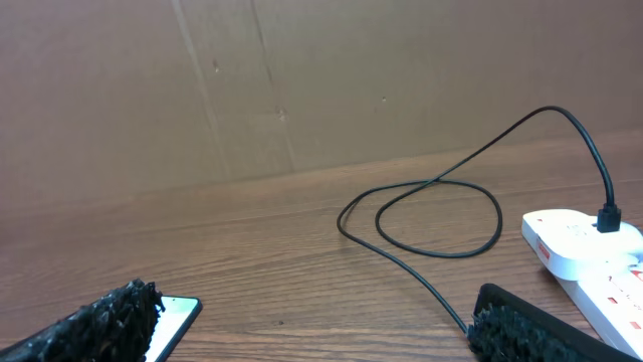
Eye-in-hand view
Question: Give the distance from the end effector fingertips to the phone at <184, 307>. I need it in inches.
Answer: About 13 in

